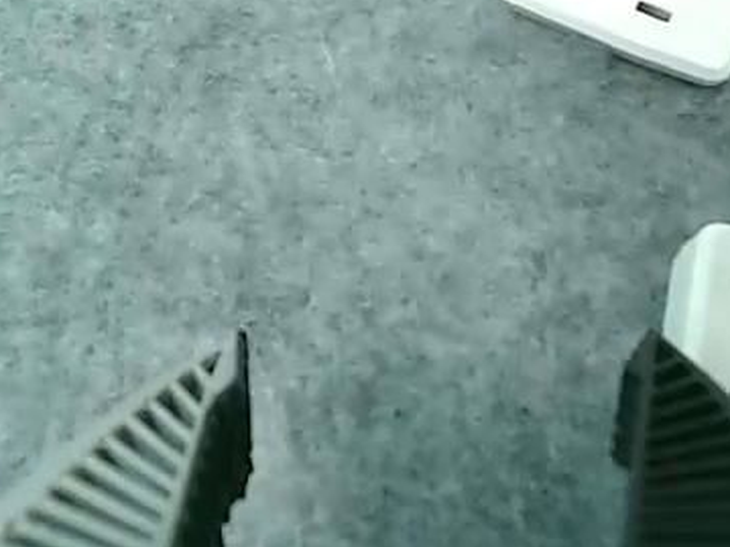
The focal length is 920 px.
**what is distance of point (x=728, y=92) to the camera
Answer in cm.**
19.0 centimeters

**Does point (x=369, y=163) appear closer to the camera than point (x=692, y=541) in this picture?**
No

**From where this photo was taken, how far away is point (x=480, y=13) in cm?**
19.9 centimeters

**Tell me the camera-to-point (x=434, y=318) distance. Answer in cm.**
17.6 centimeters

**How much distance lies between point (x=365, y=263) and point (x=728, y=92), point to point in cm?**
8.4 centimeters

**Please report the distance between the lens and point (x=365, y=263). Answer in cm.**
18.0 centimeters

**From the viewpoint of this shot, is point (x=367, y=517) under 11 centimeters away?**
No

